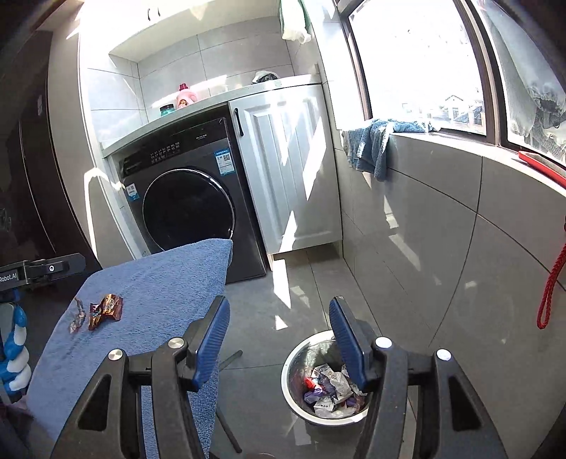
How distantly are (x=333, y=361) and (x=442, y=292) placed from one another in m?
0.352

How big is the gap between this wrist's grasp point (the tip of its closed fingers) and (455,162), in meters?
0.334

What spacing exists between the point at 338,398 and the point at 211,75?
182.7 centimetres

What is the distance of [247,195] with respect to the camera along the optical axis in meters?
0.980

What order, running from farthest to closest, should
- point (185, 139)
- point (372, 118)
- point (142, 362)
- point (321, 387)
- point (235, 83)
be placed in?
point (235, 83), point (185, 139), point (372, 118), point (321, 387), point (142, 362)

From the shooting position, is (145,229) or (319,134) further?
(145,229)

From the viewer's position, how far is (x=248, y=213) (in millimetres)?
997

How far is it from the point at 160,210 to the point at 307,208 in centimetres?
71.8

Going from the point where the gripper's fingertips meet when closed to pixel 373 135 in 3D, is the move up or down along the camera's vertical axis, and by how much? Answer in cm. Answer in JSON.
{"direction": "up", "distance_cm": 32.0}

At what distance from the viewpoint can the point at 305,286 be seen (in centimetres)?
105.9

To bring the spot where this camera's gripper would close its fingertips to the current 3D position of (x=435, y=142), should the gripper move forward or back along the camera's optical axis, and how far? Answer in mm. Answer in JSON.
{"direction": "forward", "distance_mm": 136}

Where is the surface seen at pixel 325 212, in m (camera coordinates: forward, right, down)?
(1.046, 0.227, -0.163)

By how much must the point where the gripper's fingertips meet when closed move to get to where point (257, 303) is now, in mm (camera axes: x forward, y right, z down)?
(889, -108, 242)

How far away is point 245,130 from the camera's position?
2.688 feet

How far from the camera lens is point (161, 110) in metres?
1.120

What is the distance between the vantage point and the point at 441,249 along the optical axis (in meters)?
0.328

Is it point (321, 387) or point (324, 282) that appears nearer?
point (321, 387)

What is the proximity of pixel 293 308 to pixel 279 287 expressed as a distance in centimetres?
15.9

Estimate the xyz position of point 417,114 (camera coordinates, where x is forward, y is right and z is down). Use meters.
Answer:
(0.451, 0.399, -0.383)

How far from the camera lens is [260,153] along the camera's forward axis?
2.902 ft

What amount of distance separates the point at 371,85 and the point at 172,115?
2.759 ft

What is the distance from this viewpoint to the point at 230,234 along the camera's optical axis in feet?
3.302

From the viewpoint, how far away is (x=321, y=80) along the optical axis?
71.3 cm

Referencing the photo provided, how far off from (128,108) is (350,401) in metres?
1.854

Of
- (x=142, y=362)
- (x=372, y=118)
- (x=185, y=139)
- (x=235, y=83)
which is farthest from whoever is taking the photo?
(x=235, y=83)

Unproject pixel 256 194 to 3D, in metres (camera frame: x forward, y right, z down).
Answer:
(0.974, -0.106, -0.234)

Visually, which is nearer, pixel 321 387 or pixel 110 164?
pixel 321 387
